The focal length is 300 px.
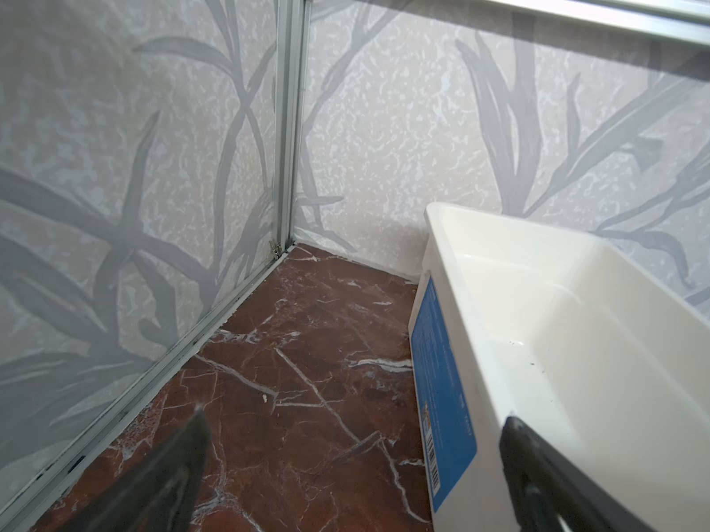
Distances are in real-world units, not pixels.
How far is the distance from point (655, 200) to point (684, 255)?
9.6 centimetres

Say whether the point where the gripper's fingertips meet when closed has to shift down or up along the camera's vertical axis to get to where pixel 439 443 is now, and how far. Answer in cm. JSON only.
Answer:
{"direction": "down", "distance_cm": 9.2}

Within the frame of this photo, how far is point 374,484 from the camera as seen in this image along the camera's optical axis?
273 mm

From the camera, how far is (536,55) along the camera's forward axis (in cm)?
38.3

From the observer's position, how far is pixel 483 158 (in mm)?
456

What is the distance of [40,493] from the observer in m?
0.26

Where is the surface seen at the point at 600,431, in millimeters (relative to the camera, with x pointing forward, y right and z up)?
(325, 265, -167)

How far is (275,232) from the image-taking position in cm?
57.6

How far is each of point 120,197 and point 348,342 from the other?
287 mm

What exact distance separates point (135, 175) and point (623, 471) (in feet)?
1.78

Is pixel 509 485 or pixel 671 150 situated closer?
pixel 509 485

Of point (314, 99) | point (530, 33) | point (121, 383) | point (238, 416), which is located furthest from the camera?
point (314, 99)

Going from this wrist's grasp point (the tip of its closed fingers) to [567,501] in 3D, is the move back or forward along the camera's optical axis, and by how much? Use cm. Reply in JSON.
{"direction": "back", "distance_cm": 2.8}

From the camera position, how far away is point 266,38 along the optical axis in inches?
15.81

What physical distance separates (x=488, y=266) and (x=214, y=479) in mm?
368

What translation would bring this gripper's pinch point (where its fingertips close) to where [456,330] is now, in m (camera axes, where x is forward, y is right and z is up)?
(0.137, 0.079, 0.004)

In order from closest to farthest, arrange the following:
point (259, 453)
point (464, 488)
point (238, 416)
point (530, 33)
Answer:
1. point (464, 488)
2. point (259, 453)
3. point (238, 416)
4. point (530, 33)

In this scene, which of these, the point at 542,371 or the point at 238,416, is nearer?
the point at 238,416

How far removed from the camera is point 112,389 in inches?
12.70

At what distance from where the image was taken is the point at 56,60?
20.4cm

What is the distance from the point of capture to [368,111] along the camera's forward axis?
1.532 ft

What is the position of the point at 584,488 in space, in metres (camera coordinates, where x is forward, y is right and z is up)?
(0.065, 0.050, -0.045)

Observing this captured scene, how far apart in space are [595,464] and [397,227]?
1.275 feet

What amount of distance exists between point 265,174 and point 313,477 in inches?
16.17

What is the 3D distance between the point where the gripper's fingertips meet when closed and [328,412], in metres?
0.24

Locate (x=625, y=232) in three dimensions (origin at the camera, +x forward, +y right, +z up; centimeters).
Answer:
(45.1, 40.5, 4.6)
